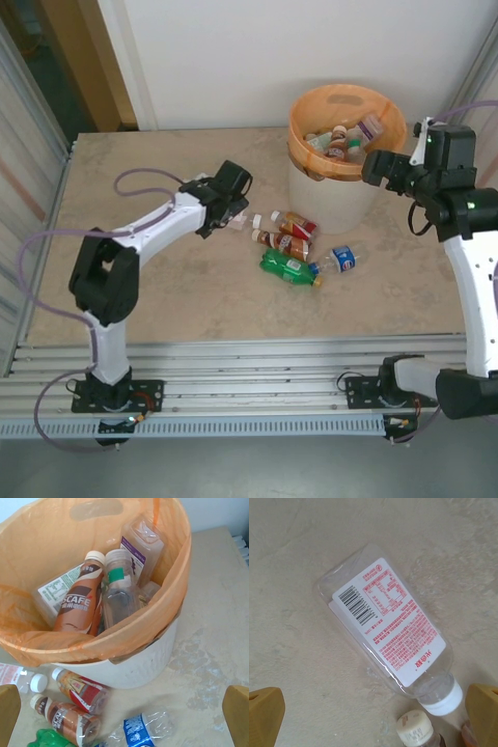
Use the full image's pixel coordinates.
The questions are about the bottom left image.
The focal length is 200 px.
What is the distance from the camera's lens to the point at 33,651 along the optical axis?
178 mm

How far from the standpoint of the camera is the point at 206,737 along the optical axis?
37.2cm

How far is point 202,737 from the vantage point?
0.374 meters

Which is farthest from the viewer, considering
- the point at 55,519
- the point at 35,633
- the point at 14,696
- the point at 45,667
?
the point at 45,667

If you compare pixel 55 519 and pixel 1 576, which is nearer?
pixel 1 576

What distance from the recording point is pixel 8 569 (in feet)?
0.975

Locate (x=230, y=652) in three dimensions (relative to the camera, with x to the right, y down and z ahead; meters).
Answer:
(0.222, 0.062, 0.431)

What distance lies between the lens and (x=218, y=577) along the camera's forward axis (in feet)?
1.706

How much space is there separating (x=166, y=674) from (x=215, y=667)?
0.327 ft

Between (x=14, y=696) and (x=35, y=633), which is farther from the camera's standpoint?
(x=35, y=633)

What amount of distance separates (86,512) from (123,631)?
253 mm

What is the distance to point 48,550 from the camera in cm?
34.8

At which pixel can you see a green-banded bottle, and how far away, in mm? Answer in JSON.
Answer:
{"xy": [118, 591], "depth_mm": 284}

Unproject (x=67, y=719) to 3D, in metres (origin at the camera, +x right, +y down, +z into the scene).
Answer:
(-0.107, 0.181, 0.379)

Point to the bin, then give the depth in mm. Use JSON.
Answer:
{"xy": [147, 659], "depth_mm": 274}

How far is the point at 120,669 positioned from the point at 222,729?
0.250m

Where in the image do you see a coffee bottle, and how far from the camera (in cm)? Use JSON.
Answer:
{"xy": [79, 599], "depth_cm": 26.4}

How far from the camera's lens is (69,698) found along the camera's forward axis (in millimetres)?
413

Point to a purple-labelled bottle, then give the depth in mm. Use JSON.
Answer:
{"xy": [139, 544], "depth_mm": 292}

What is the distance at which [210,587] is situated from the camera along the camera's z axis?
0.512 meters

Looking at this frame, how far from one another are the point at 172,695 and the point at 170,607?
281 mm
